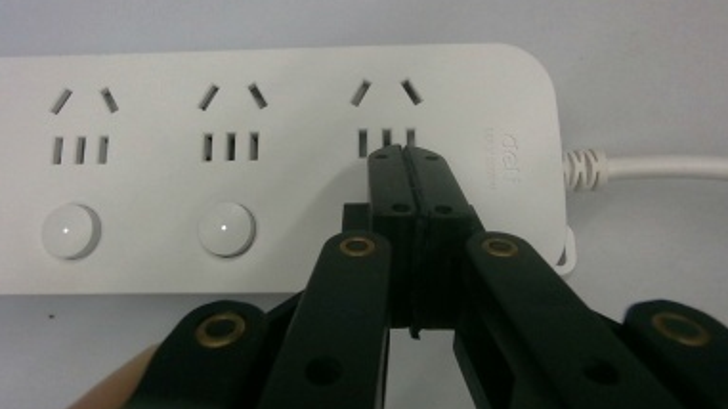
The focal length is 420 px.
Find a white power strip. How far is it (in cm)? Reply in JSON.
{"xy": [169, 169], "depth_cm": 11.3}
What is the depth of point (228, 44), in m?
0.156
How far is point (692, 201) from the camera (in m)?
0.143
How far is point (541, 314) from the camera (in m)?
0.060
